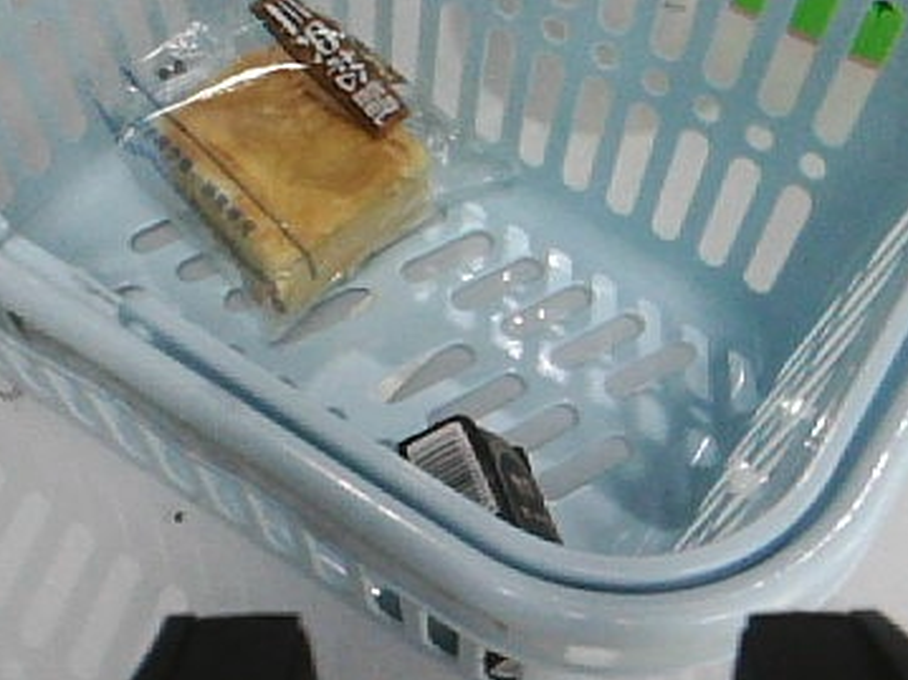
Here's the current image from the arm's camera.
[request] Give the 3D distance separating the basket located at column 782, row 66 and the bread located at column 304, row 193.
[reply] 16.1 centimetres
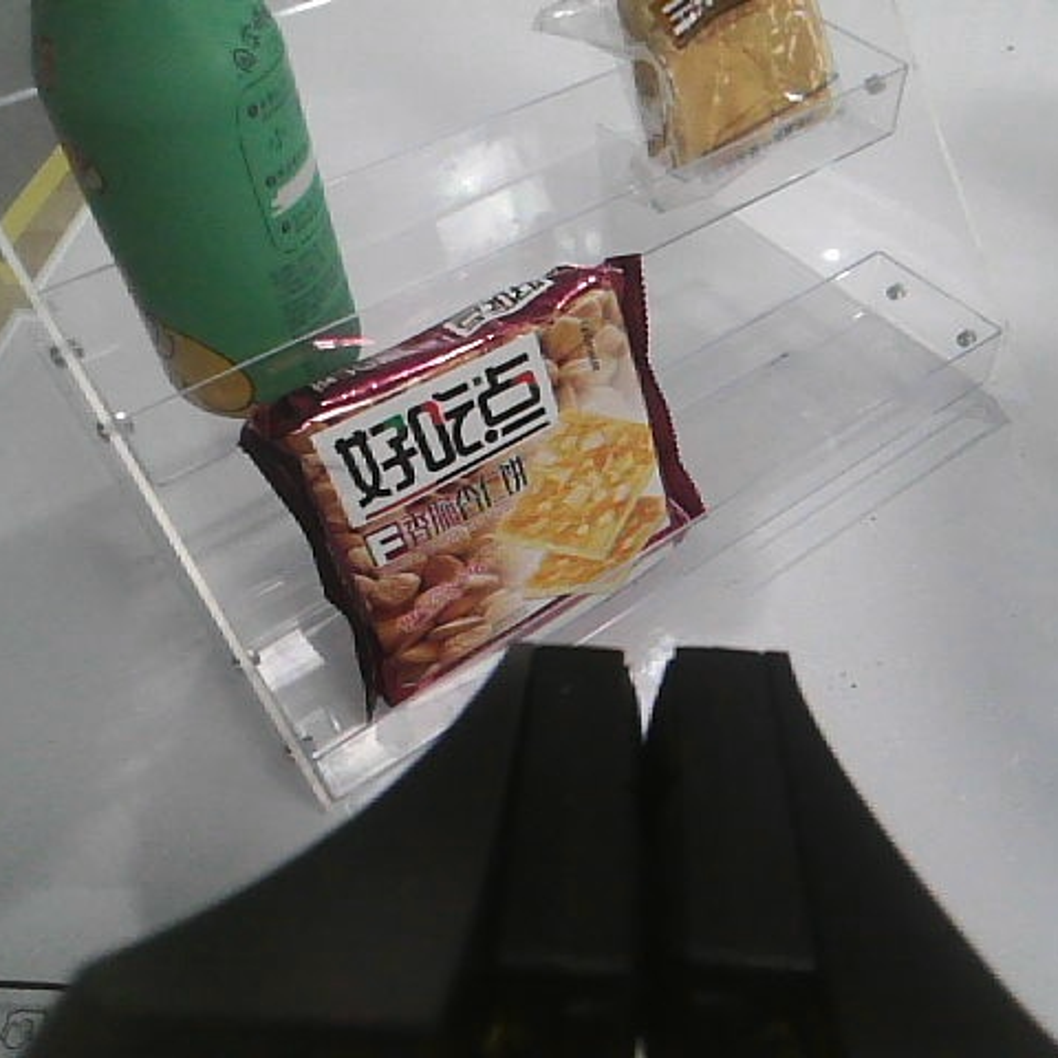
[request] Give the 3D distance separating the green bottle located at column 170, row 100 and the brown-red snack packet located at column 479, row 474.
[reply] 14.1 centimetres
